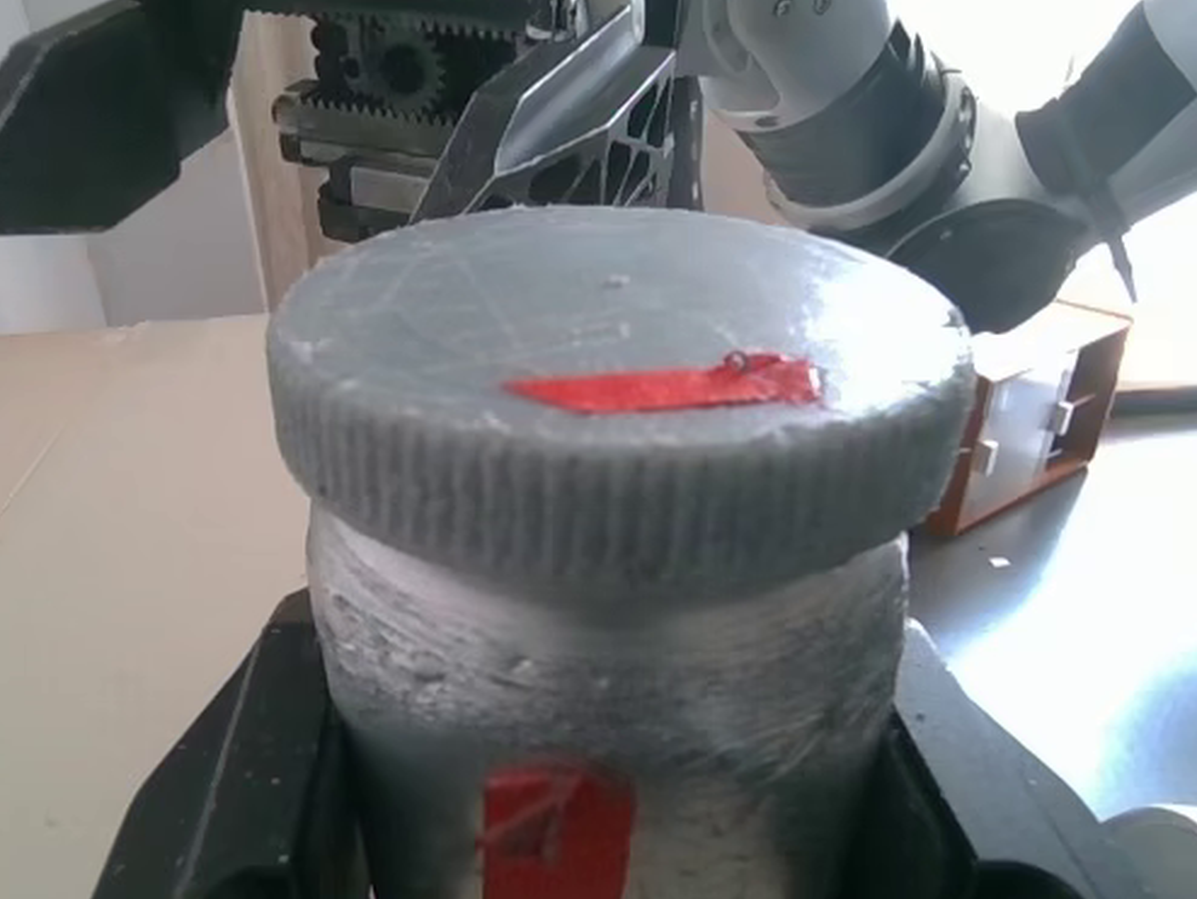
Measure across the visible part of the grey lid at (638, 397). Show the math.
True span ≈ 4.4 cm
Endpoints: (275, 397), (970, 397)
Apparent span = 970 − 275 = 695 px
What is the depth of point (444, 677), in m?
0.06
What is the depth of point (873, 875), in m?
0.07
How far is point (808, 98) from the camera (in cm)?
26.1
